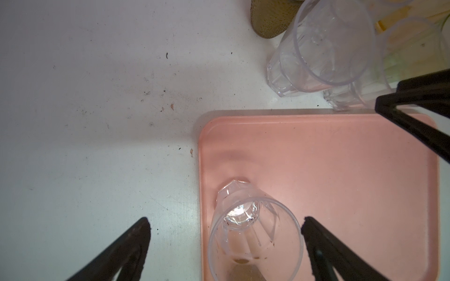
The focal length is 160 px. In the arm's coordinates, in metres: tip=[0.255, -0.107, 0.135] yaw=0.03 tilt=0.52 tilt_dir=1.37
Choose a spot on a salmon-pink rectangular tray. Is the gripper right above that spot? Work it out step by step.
Salmon-pink rectangular tray: at (349, 171)
Going straight down, the gripper lands at: (212, 181)
Offset right in the image ≈ 0.211 m
Offset up in the image ≈ 0.009 m
Image right, in the arm's axes = (cos(yaw), sin(yaw)) = (cos(0.03), sin(0.03)) = (1.000, 0.030)
Image up, in the arm's axes = (-sin(yaw), cos(yaw)) = (-0.030, 1.000)
Move = offset right · image right + offset up · image up = 0.211 · (1.000, 0.030) + 0.009 · (-0.030, 1.000) = (0.211, 0.015) m
Goal = tip + move = (0.255, -0.107) + (0.211, 0.015) = (0.466, -0.092) m
Length of the move = √(0.211² + 0.015²) = 0.212 m
Lined up (within 0.02 m)? 0.212 ≥ 0.02, so no
